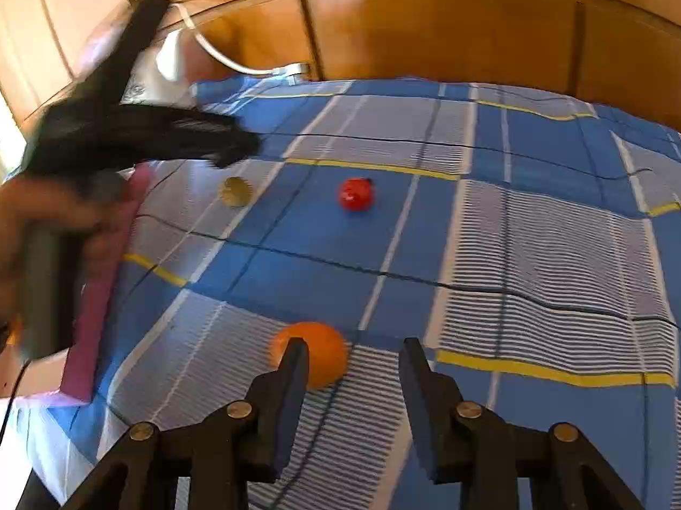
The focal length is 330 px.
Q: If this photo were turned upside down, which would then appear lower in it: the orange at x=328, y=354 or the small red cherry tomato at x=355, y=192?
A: the small red cherry tomato
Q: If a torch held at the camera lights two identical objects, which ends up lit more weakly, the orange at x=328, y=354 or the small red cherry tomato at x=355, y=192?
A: the small red cherry tomato
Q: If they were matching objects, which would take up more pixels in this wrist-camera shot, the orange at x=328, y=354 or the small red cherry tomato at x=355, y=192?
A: the orange
